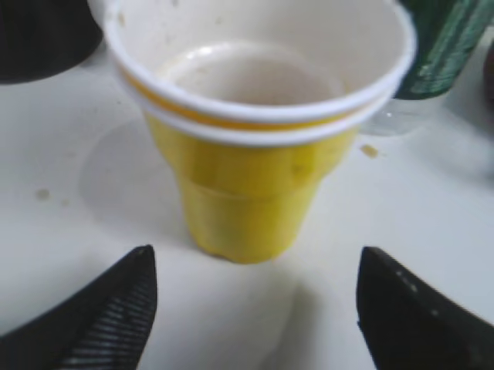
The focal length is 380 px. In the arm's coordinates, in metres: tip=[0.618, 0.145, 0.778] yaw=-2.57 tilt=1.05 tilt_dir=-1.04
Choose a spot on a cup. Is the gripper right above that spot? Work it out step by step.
Cup: pixel (248, 208)
Spot straight below the gripper: (252, 302)
Gap right in the picture ≈ -0.004 m
Gap up in the picture ≈ 0.010 m
Picture right, in the arm's axes = (cos(yaw), sin(yaw)) = (cos(-2.57), sin(-2.57)) = (-0.841, -0.541)
Picture up, in the arm's axes = (-sin(yaw), cos(yaw)) = (0.541, -0.841)
Move = gap right × picture right + gap up × picture up = -0.004 × (-0.841, -0.541) + 0.010 × (0.541, -0.841) = (0.009, -0.006) m
Goal = tip + move = (0.618, 0.145) + (0.009, -0.006) = (0.627, 0.139) m
Length of the move = √(0.009² + (-0.006)²) = 0.011 m
Lined up (within 0.02 m)? 0.011 < 0.02, so yes
